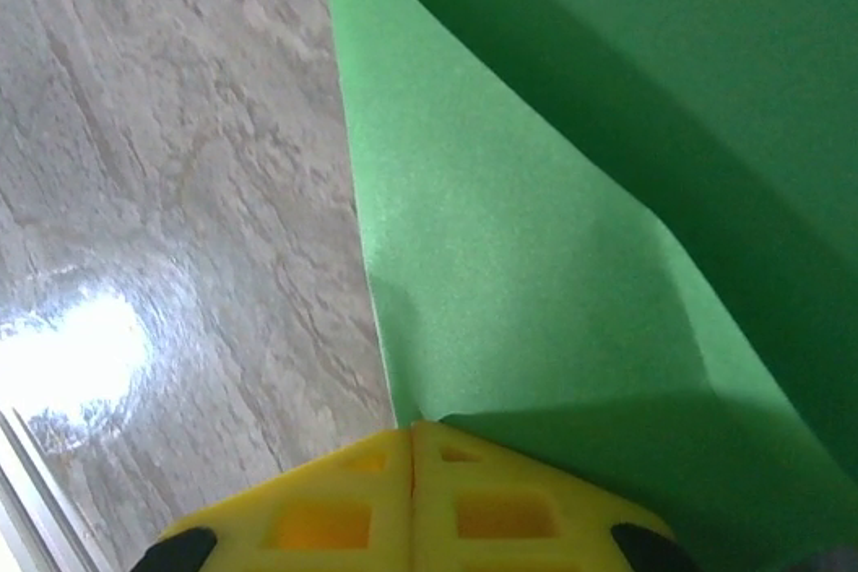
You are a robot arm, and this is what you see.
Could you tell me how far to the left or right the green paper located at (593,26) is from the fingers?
1.9 cm to the right, more or less.
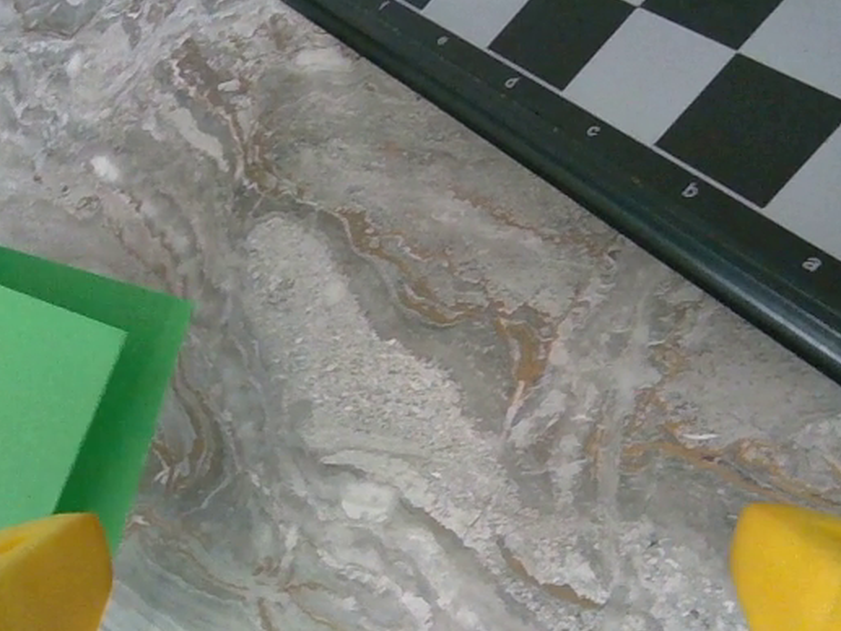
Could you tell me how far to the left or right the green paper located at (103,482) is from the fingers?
9.9 cm to the left, more or less.
